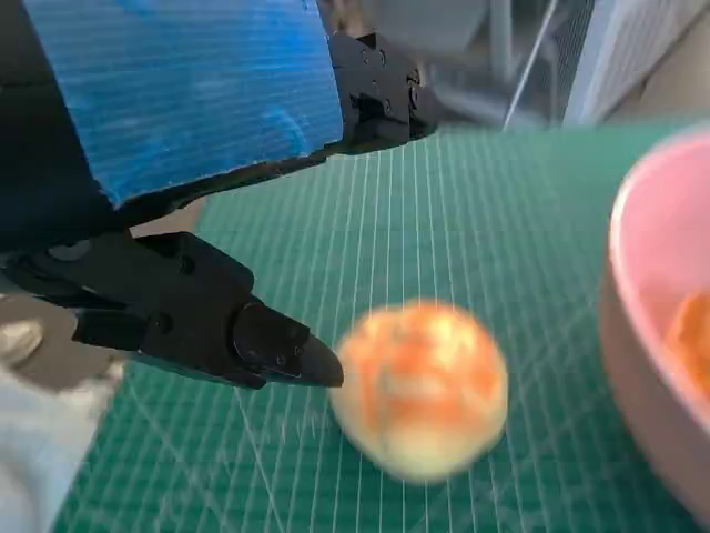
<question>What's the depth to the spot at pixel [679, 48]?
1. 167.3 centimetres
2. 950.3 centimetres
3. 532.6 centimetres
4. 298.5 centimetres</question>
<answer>1</answer>
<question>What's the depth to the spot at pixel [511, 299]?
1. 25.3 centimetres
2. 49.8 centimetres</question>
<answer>1</answer>
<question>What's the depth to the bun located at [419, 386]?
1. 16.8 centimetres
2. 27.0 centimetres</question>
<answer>1</answer>
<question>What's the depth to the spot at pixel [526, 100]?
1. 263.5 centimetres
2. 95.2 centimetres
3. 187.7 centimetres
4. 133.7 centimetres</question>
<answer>4</answer>
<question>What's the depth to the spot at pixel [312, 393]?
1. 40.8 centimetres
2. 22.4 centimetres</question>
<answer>2</answer>
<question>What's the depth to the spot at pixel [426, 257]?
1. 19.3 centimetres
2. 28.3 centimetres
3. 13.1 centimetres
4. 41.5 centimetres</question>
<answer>2</answer>
